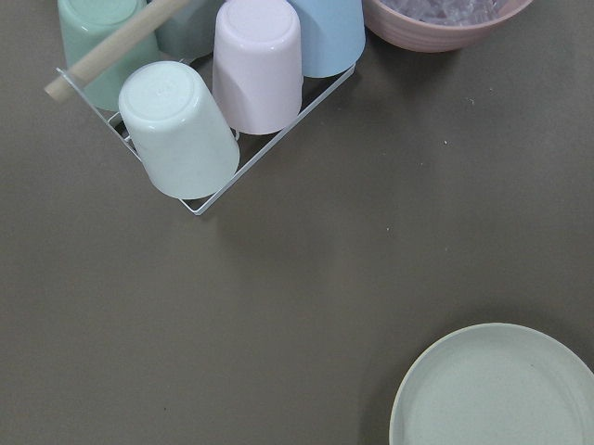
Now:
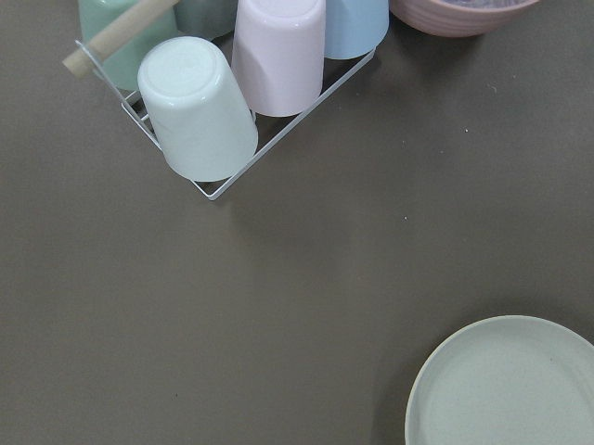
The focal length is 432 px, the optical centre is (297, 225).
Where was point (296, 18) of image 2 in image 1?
[271, 41]
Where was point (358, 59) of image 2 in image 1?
[337, 77]
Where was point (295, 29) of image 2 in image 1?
[271, 52]
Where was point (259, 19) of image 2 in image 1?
[236, 43]
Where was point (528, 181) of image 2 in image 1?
[507, 190]
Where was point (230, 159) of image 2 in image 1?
[212, 178]
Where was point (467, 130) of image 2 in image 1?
[446, 142]
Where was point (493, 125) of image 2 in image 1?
[471, 137]
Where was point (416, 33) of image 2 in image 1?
[395, 49]
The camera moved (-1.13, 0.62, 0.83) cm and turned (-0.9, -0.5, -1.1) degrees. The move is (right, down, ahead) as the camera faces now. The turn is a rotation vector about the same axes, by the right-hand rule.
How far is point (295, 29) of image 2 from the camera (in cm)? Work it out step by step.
Match in image 1: (271, 52)
Lens distortion: small
Corrected for the turn = (271, 52) rotated by (0.9, 0.5, 1.1) degrees = (278, 44)
Shift in x = 278 - 295 = -17 px
Pixels from centre = 278 - 297 = -19 px
Depth = (focal length * move right - pixels from centre * move ahead) / shift = (432 * (-1.13) - (-19) * 0.83) / (-17) = (-488.16 - (-15.77)) / (-17) = -472.39 / (-17) = 27.8 cm
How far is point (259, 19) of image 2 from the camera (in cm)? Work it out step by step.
Match in image 1: (236, 43)
Lens distortion: small
Corrected for the turn = (236, 43) rotated by (0.9, 0.5, 1.1) degrees = (243, 34)
Shift in x = 243 - 259 = -16 px
Pixels from centre = 243 - 297 = -54 px
Depth = (focal length * move right - pixels from centre * move ahead) / shift = (432 * (-1.13) - (-54) * 0.83) / (-16) = (-488.16 - (-44.82)) / (-16) = -443.34 / (-16) = 27.7 cm
